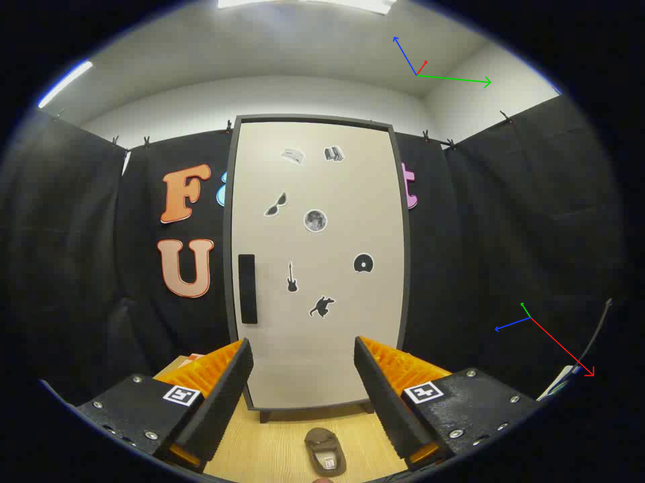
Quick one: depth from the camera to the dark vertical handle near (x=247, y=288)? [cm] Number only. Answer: 36.2
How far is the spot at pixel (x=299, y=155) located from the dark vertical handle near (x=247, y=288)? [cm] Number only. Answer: 30.8
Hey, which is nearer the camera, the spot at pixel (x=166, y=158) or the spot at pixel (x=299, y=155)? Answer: spot at pixel (x=299, y=155)
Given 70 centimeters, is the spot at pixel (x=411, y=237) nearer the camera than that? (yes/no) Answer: no
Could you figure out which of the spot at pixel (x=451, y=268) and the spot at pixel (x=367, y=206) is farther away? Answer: spot at pixel (x=451, y=268)
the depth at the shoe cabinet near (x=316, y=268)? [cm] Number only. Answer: 39.6
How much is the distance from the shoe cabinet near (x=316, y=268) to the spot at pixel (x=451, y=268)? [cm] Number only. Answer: 92.4
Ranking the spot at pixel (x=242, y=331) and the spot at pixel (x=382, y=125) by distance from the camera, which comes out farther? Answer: spot at pixel (x=382, y=125)
